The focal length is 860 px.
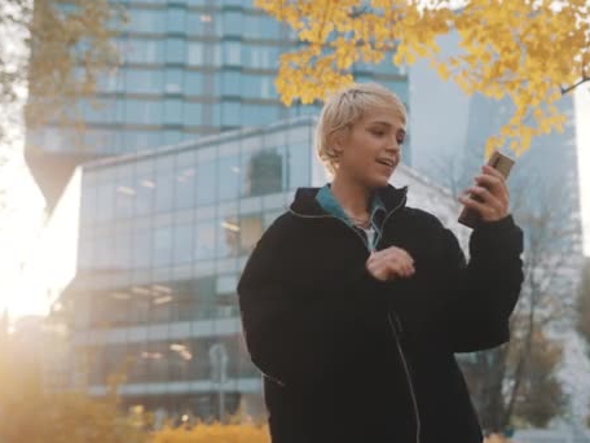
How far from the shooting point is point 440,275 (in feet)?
7.29

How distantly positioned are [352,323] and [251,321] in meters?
0.28

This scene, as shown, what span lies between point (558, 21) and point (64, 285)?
48.4 metres

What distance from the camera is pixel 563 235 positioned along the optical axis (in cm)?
3132

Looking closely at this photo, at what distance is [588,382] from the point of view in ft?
210

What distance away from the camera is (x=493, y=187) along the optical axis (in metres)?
2.10

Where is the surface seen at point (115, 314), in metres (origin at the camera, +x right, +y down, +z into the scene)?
(-9.87, 5.10, 47.42)

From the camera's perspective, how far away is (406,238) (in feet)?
7.49

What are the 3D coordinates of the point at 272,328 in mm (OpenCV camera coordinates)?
(-57, 270, 2183)

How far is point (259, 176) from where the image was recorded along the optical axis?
4298 cm

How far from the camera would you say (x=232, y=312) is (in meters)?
43.4

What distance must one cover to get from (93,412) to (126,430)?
0.30 meters

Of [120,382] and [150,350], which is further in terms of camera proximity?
[150,350]

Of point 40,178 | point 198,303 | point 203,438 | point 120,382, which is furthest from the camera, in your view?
point 40,178

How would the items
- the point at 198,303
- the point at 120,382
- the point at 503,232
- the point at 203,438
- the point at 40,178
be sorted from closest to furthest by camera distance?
the point at 503,232
the point at 120,382
the point at 203,438
the point at 198,303
the point at 40,178

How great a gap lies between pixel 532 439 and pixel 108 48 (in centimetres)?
1637

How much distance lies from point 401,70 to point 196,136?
1760cm

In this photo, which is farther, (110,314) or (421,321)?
(110,314)

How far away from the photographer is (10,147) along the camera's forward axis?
1519cm

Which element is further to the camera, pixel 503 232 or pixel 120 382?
pixel 120 382

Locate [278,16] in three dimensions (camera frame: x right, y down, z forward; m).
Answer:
(-0.15, -1.91, 8.05)

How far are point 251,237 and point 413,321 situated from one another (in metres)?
40.7

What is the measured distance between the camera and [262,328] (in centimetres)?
220
